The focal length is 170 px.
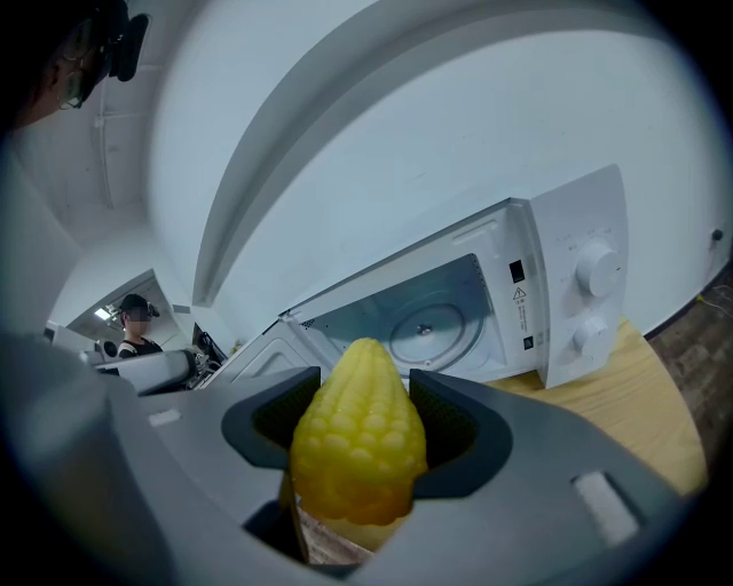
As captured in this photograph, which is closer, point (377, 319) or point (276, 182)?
point (377, 319)

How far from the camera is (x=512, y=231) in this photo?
0.386 ft

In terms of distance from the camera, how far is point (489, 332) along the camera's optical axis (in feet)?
0.84

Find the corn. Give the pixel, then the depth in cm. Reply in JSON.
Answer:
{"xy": [359, 446], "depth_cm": 5.2}

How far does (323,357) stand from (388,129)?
1.915 ft

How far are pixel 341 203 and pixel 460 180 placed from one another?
0.36 meters

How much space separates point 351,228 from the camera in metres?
0.56

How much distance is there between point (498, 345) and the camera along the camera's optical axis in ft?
0.74

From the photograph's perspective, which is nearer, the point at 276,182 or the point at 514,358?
the point at 514,358

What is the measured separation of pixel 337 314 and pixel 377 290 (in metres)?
0.24

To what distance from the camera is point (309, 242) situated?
0.65m

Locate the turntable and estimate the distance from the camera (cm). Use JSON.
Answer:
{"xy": [426, 330], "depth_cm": 36.6}

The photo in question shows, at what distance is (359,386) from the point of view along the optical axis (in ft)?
0.26

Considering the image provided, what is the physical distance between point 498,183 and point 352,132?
0.43 metres

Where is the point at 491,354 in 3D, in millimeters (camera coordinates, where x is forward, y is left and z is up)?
(222, -191, -99)

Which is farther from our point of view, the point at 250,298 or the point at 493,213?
the point at 250,298

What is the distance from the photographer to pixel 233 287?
3.578 ft

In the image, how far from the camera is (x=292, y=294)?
0.85m

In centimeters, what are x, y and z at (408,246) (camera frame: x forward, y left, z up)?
(16.0, -3.9, 4.1)
